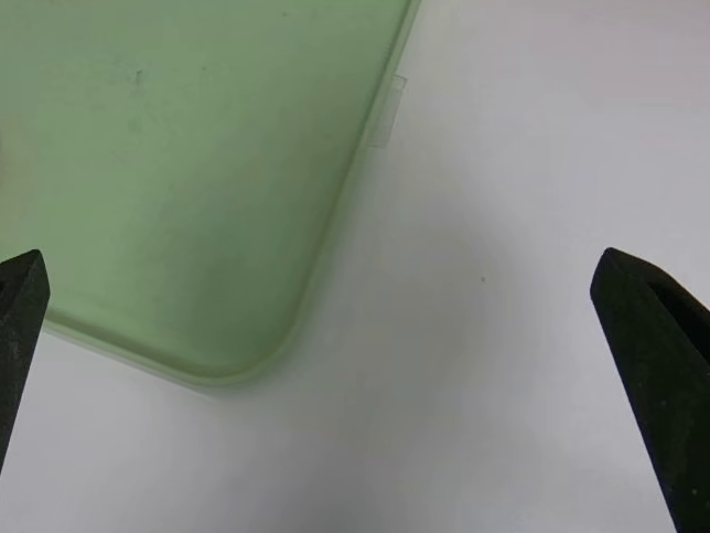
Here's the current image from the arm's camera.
### Give me the range from the camera to the point at (515, 210). Answer in m. Tell me briefly.
About 0.275 meters from the camera.

### Determine whether the point at (195, 354) is located at a distance greater than 0.1 meters from the camera. Reply YES or NO.
YES

### Compute the depth of the point at (688, 190) in camera coordinates. Answer in m. Tell me briefly.
0.270 meters or so.

### Range to the point at (373, 427)? Answer in m. Tell me briefly.
Estimated at 0.261 meters.

### Give an estimate of the distance between the point at (515, 210) and the point at (195, 354). Answer in m. Tell me briefly.
Around 0.132 meters.

### What is the distance between the camera and the point at (667, 320)? Answer in m. Tell me briefly.
Roughly 0.102 meters from the viewpoint.

### Tell me how far it is between the point at (373, 427) and the point at (627, 499). Answer in m. Tell me briefly.
It's about 0.086 meters.

